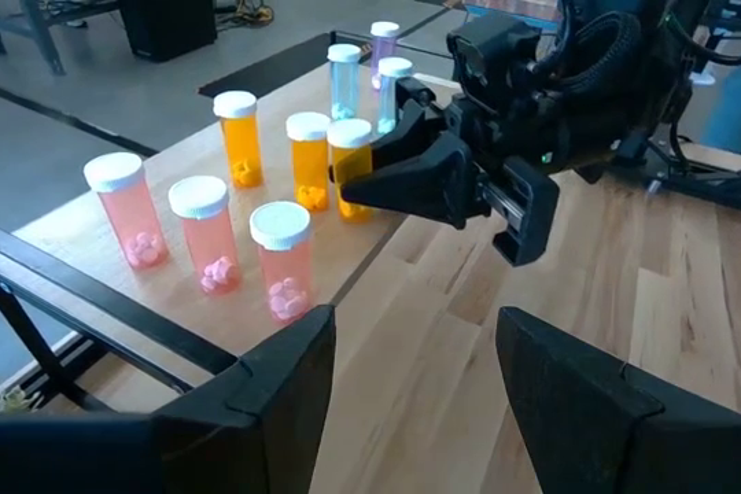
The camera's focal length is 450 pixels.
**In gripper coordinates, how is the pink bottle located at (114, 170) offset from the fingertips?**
Left by 5.6 inches, up by 0.7 inches and forward by 4.7 inches.

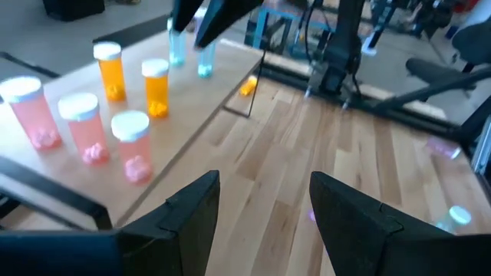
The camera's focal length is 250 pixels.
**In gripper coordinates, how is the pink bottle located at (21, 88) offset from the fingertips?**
Left by 7.3 inches, up by 1.1 inches and forward by 3.8 inches.

